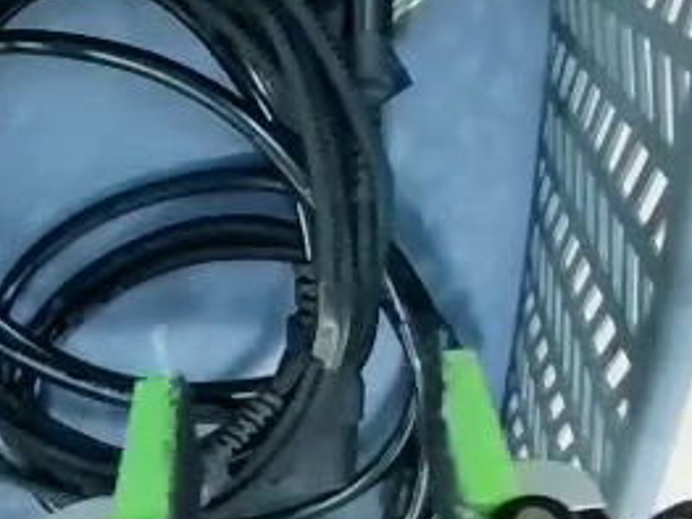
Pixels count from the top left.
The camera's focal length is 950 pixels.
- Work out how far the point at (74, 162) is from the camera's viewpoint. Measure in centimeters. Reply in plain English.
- Estimated at 27.8 cm.
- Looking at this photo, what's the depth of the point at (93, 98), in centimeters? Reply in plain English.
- 26.8 cm or so.
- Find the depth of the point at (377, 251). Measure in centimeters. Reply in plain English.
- I'd estimate 23.5 cm.
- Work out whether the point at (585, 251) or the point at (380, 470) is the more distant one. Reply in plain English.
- That's the point at (380, 470).
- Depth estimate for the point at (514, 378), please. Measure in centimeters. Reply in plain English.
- The depth is 29.1 cm.
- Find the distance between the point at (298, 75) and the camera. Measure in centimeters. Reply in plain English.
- Estimated at 21.8 cm.
